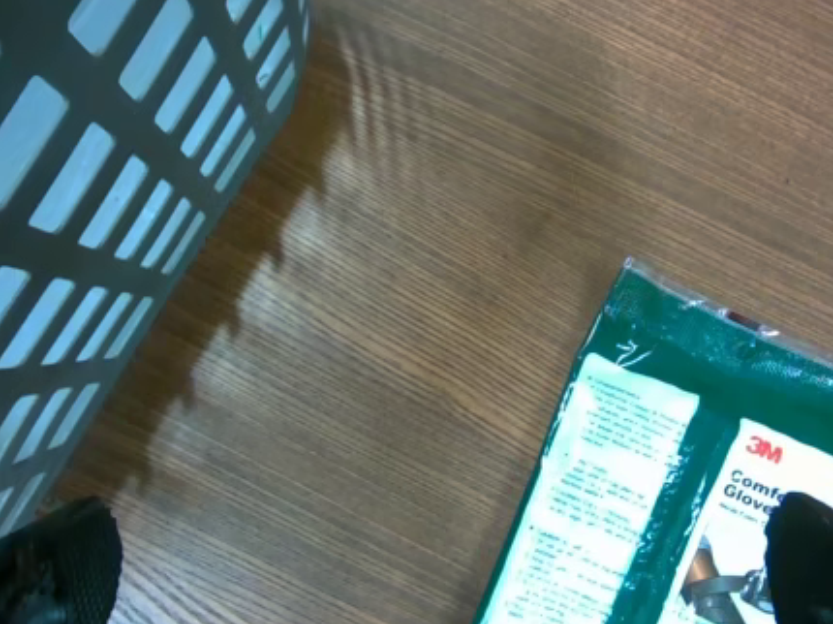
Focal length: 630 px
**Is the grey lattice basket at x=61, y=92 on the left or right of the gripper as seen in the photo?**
left

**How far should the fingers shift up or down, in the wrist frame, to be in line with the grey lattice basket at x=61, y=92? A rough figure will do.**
up by 0.06 m

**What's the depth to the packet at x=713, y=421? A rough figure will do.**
0.27 m

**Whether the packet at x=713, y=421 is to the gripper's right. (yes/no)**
yes

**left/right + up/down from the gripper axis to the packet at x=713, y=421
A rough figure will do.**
right by 0.11 m / down by 0.09 m

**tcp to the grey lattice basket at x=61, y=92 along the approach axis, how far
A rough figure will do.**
0.06 m

